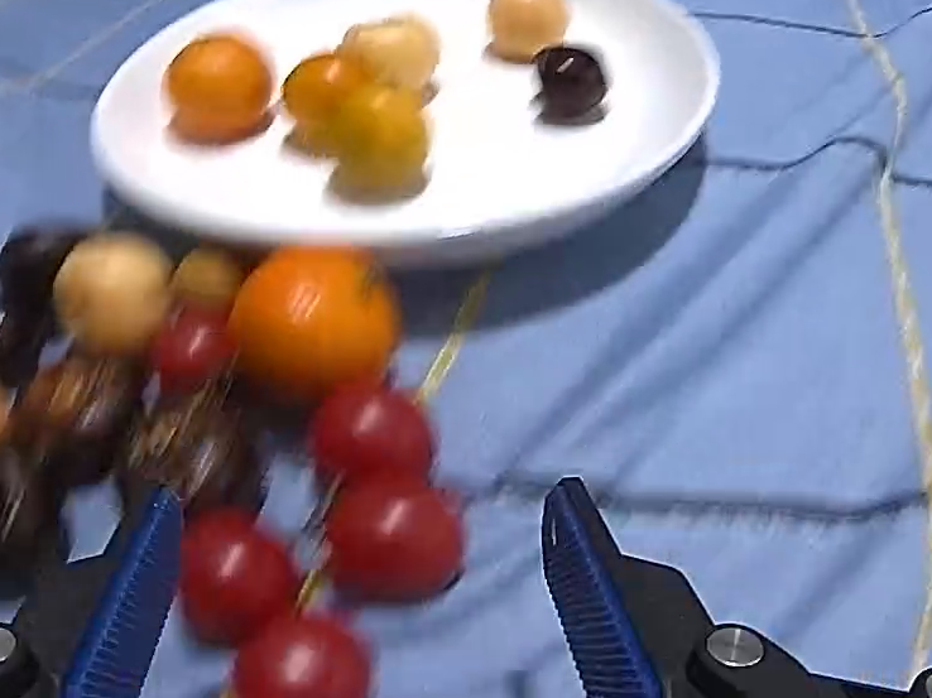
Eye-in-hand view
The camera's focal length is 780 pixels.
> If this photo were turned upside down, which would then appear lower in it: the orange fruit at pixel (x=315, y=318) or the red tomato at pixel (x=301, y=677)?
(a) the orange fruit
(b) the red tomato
a
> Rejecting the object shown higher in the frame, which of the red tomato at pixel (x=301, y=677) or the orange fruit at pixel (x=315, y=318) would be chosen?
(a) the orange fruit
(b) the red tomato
b
